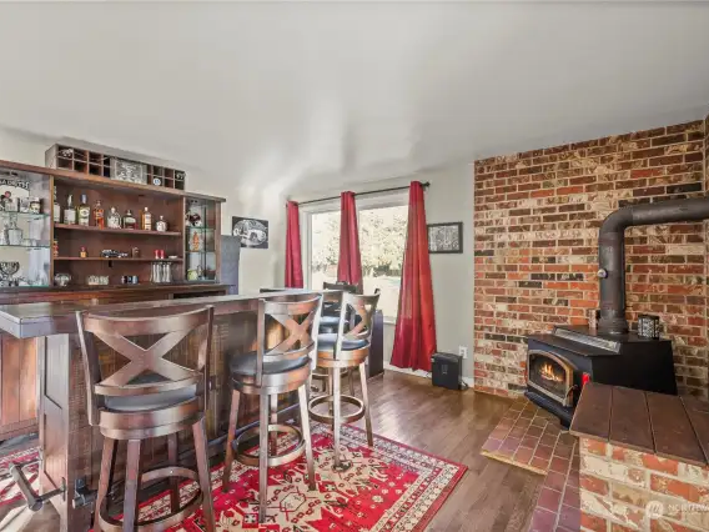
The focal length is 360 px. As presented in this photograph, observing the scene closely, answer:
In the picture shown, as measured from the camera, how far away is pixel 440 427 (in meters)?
2.81

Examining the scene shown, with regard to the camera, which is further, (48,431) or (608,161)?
(608,161)

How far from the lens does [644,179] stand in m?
2.93

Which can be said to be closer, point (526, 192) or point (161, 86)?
point (161, 86)

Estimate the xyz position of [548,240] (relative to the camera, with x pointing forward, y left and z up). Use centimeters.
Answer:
(329, -173, 23)

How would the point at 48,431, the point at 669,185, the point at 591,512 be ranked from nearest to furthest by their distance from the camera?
the point at 591,512, the point at 48,431, the point at 669,185

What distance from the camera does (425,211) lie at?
408 centimetres

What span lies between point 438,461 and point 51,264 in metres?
3.35

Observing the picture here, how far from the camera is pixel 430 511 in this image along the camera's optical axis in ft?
6.12

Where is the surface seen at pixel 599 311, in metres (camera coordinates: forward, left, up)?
(2.87, -1.89, -0.35)

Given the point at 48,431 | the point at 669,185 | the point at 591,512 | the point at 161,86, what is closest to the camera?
the point at 591,512

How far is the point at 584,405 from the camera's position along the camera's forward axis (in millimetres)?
1682

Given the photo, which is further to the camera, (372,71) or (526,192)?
(526,192)

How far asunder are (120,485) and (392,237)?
3551 millimetres

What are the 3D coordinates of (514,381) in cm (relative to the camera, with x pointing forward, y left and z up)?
(346, -150, -109)

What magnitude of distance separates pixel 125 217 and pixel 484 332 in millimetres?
3792

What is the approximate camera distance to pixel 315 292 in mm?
2283

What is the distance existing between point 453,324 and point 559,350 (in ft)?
4.47

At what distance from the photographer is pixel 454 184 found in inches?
154

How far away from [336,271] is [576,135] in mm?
3149

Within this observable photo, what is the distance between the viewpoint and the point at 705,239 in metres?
2.69

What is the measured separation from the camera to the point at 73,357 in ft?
4.95

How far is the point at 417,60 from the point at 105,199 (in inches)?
128
